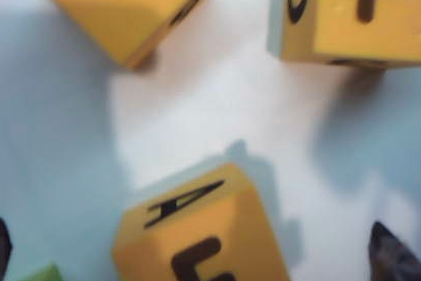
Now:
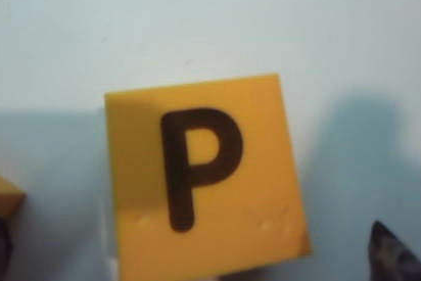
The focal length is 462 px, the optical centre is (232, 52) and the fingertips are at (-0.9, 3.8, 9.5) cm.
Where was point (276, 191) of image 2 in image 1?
out of view
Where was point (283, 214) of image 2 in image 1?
out of view
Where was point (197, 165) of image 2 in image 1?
out of view
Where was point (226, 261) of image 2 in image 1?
[388, 51]
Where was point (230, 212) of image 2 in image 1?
[399, 18]
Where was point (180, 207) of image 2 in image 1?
[365, 6]
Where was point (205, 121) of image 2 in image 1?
out of view
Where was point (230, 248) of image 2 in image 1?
[393, 43]
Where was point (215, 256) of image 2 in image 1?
[381, 46]
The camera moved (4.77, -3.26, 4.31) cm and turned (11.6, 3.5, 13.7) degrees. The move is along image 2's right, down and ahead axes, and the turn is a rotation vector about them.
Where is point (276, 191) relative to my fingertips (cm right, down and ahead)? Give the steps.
In image 1: out of view, so can't triangulate
Estimated depth ≈ 12.4 cm
Right of the camera = (x - centre x) × depth / focal length = (276 - 232) × 12.4 / 462 = 1.2 cm
Down from the camera = (y - centre y) × depth / focal length = (191 - 52) × 12.4 / 462 = 3.7 cm
Offset = (right, down, depth) - fingertips = (1.2, 3.7, 12.4) - (-0.9, 3.8, 9.5) = (2.1, -0.1, 2.9) cm
Would closing now pinch that exact spot? no
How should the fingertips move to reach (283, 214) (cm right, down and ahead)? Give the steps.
In image 1: out of view, so can't triangulate
Estimated depth ≈ 12.3 cm
Right of the camera = (x - centre x) × depth / focal length = (283 - 232) × 12.3 / 462 = 1.4 cm
Down from the camera = (y - centre y) × depth / focal length = (214 - 52) × 12.3 / 462 = 4.3 cm
Offset = (right, down, depth) - fingertips = (1.4, 4.3, 12.3) - (-0.9, 3.8, 9.5) = (2.3, 0.5, 2.8) cm
Would closing now pinch that exact spot? no
